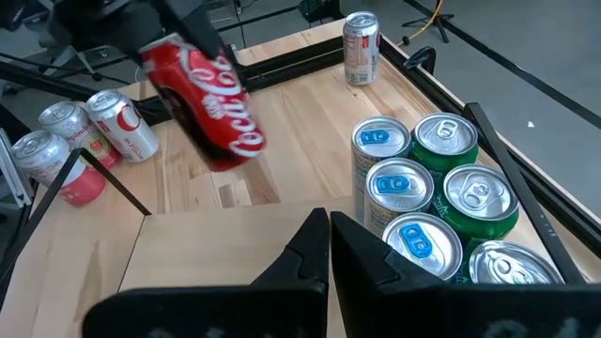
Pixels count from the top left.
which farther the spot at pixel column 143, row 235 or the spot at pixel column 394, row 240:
the spot at pixel column 143, row 235
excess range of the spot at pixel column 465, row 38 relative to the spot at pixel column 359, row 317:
2146 millimetres
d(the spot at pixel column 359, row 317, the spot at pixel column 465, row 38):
2632 millimetres
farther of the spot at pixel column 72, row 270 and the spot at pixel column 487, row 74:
the spot at pixel column 487, row 74
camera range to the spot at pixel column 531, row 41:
2115 millimetres
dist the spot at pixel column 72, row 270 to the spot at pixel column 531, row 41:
2759 millimetres
